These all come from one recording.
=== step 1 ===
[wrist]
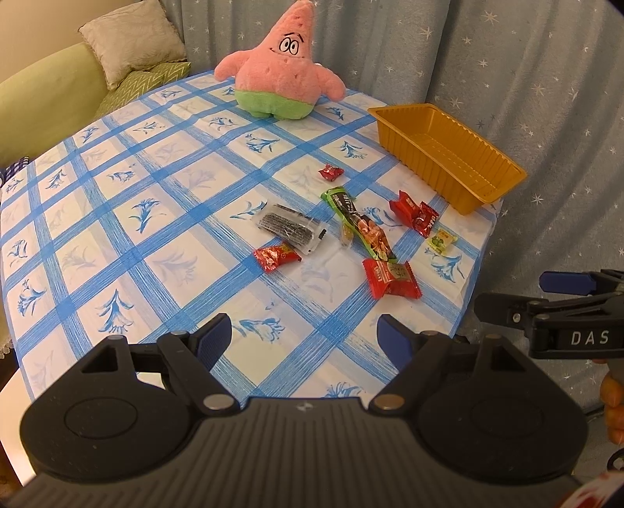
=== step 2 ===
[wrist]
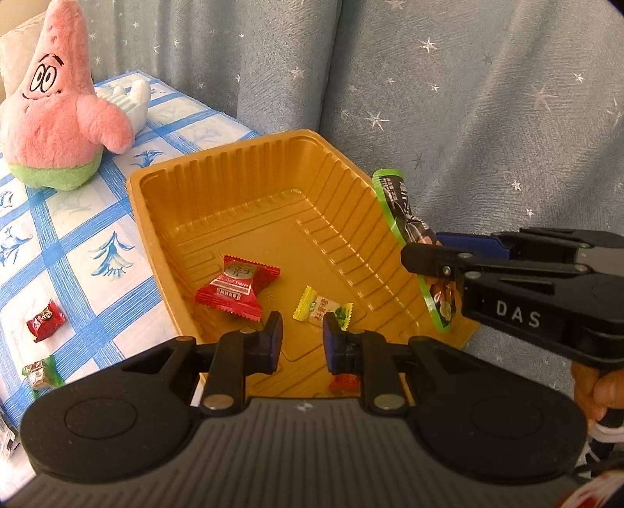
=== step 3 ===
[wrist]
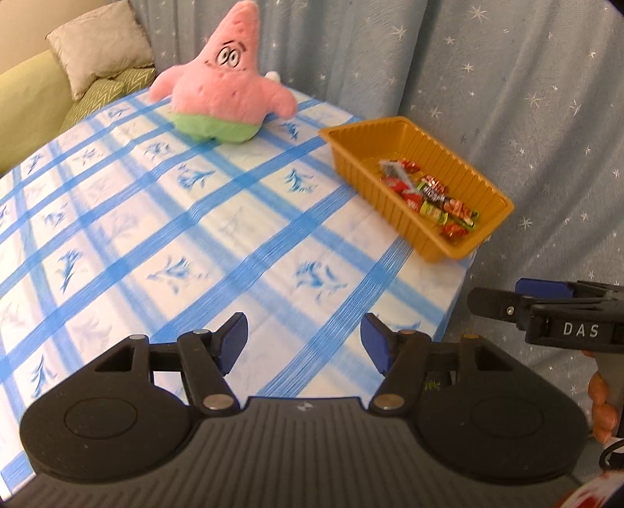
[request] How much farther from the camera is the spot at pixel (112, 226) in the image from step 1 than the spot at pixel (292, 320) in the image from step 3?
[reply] 4.8 cm
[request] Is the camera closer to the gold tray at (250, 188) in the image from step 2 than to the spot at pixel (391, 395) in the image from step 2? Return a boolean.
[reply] false
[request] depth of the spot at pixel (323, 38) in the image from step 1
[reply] 68.7 cm
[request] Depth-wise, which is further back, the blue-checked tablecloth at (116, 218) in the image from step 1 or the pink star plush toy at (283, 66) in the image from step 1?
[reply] the pink star plush toy
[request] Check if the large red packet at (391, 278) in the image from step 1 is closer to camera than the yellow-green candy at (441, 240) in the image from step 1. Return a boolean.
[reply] true
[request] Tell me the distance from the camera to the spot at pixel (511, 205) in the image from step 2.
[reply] 27.4 cm
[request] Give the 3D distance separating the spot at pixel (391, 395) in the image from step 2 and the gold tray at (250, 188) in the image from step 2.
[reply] 27.7 cm
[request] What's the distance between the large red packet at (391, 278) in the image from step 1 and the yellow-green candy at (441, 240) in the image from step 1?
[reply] 12.5 cm
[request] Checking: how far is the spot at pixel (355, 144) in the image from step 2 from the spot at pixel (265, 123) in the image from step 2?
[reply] 14.2 cm
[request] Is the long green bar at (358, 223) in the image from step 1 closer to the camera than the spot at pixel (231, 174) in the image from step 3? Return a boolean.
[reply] true
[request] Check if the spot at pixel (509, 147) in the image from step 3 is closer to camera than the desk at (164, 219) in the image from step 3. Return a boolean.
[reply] false
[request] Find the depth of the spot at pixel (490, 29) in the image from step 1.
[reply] 41.2 cm
